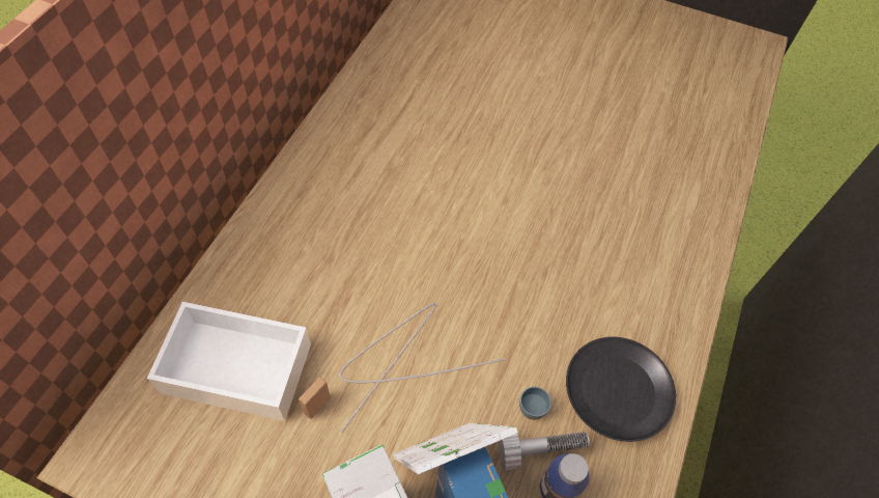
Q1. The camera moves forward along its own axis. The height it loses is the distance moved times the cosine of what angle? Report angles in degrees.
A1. 32

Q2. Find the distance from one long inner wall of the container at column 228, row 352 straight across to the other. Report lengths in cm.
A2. 9

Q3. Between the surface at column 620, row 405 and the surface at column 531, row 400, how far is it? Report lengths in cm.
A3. 11

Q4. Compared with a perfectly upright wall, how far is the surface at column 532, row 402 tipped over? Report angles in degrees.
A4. 90

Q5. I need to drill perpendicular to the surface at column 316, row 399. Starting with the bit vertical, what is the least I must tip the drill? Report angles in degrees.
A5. 89

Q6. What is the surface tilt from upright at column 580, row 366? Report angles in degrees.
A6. 65

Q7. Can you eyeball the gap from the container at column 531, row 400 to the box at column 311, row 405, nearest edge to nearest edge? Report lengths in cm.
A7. 24

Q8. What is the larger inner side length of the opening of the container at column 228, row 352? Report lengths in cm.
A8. 15

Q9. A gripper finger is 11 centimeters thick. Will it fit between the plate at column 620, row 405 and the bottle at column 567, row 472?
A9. no

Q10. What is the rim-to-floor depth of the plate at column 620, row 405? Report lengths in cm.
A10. 1

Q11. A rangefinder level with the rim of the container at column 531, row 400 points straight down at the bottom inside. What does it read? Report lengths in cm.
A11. 2

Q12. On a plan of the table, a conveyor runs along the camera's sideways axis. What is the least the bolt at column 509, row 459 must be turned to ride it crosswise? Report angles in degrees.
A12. 79

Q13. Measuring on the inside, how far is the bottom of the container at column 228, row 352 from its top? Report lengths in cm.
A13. 5

